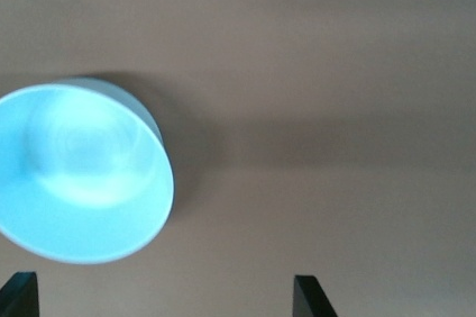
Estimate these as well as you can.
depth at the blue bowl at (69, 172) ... 28.9 centimetres
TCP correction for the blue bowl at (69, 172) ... Left 7.4 centimetres, up 1.4 centimetres
